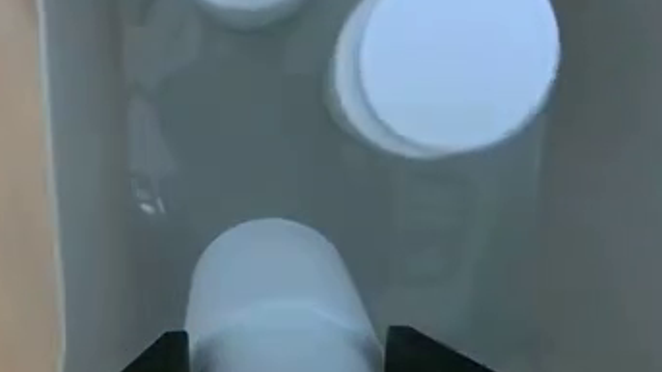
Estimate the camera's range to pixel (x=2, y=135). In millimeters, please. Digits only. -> 186
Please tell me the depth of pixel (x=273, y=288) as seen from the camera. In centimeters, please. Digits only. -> 11.0
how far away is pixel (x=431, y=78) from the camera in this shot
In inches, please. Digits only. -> 5.0
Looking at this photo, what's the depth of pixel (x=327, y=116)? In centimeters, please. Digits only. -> 19.5
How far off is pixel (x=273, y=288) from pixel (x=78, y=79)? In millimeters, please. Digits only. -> 115
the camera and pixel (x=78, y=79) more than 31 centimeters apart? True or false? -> False
